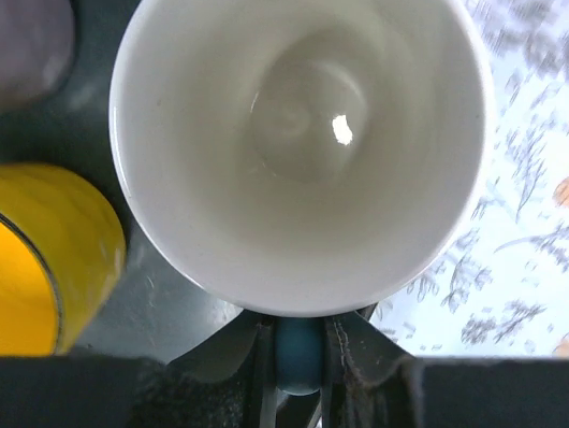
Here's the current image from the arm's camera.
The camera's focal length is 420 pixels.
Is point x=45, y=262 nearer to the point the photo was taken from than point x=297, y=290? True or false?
False
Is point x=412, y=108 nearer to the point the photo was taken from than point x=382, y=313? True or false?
True
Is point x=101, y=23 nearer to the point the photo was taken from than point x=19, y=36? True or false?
False
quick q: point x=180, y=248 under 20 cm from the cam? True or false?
True
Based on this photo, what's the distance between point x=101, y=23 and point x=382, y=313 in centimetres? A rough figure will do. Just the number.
21
